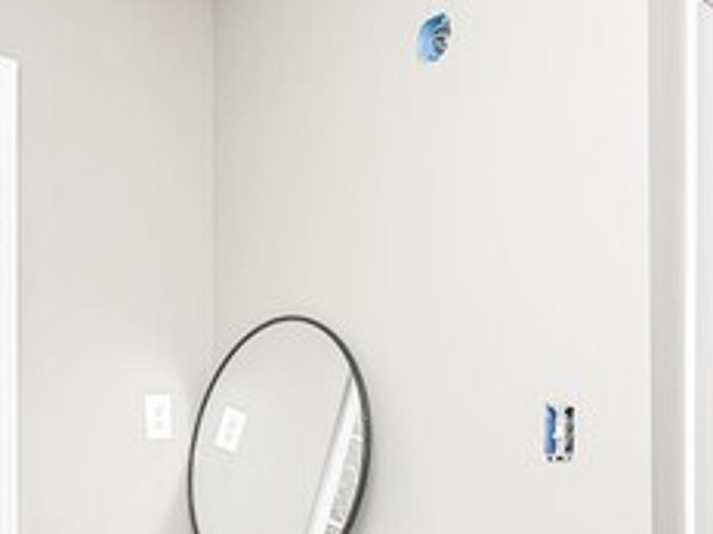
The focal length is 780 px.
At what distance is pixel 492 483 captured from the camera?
1.64 metres

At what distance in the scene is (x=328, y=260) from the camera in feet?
6.95

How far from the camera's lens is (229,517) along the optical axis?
2184 mm

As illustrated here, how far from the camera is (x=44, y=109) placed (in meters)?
2.23

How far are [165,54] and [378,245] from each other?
1022 mm

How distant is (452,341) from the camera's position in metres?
1.77

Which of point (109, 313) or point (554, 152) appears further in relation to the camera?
point (109, 313)

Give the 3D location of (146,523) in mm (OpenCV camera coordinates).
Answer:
(-632, 780, 2253)

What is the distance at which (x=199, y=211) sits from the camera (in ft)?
8.29

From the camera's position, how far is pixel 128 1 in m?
2.46

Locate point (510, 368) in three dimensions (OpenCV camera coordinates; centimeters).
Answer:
(33, 22, 164)

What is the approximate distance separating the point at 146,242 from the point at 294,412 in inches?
28.2

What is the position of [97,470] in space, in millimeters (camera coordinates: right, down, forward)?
(-744, 594, 2171)

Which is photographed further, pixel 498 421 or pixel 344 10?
pixel 344 10

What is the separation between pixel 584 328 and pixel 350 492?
0.74 m

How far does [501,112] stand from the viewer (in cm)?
172

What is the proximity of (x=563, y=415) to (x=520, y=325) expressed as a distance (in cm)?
21

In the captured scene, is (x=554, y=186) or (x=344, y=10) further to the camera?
(x=344, y=10)

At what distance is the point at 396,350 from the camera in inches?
74.7

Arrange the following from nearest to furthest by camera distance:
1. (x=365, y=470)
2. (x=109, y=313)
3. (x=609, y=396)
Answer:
1. (x=609, y=396)
2. (x=365, y=470)
3. (x=109, y=313)

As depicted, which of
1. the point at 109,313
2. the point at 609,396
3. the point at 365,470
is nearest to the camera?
the point at 609,396

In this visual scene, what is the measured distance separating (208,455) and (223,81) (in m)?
1.17

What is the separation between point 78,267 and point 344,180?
80cm
